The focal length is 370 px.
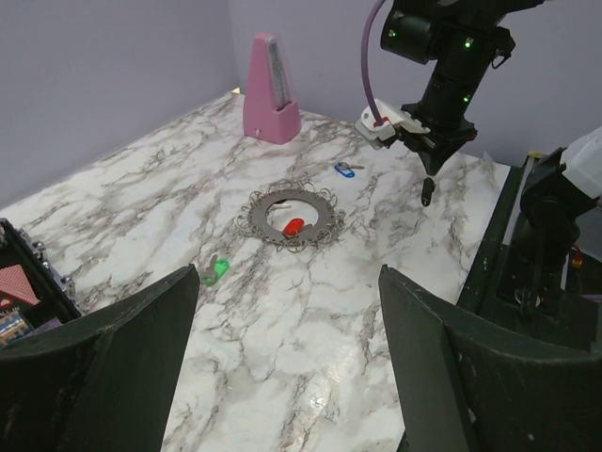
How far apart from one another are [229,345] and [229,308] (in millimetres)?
52

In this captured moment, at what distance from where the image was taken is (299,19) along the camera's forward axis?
0.821 meters

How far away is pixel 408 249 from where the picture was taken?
546 mm

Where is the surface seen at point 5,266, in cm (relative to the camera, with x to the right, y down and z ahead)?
(-40.5, 5.0, 49.4)

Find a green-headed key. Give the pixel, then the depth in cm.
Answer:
[216,272], 51.1 cm

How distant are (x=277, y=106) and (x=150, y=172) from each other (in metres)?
0.285

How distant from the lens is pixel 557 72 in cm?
62.9

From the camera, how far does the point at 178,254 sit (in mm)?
539

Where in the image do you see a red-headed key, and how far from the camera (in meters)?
(293,226), 0.573 meters

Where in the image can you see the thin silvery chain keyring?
[256, 213]

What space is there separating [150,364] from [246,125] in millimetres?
742

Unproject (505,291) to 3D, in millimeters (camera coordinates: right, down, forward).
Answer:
(264, 80, 477)

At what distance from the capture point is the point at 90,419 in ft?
0.251

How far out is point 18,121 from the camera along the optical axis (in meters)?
0.606

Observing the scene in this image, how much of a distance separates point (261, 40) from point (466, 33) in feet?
1.342

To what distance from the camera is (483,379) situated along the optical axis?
0.218 feet

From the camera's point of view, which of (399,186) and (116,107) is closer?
(399,186)

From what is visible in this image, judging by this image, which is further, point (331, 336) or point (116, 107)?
point (116, 107)

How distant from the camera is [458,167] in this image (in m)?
0.707

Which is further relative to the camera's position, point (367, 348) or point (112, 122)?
point (112, 122)
